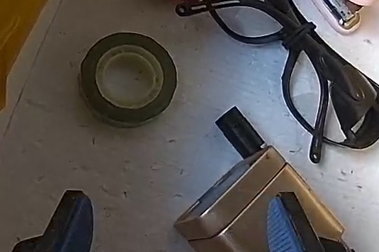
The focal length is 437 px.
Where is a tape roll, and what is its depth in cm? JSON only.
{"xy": [129, 78], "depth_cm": 21.1}
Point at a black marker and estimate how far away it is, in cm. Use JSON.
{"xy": [236, 129], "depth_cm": 21.0}
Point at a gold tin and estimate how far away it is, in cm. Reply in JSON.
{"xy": [236, 232], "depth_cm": 15.5}
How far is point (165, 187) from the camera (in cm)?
20.1
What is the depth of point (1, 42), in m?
0.150
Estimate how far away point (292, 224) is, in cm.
9.7
